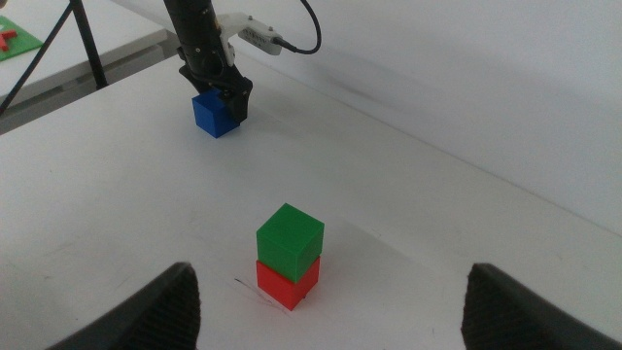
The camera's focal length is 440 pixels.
How far away does the blue cube located at (212, 117) sit from the point where this was shot? No need to be exact.
About 65 centimeters.
To pick up the green cube located at (290, 234), how wide is it across? No need to be exact.
About 7 centimeters.
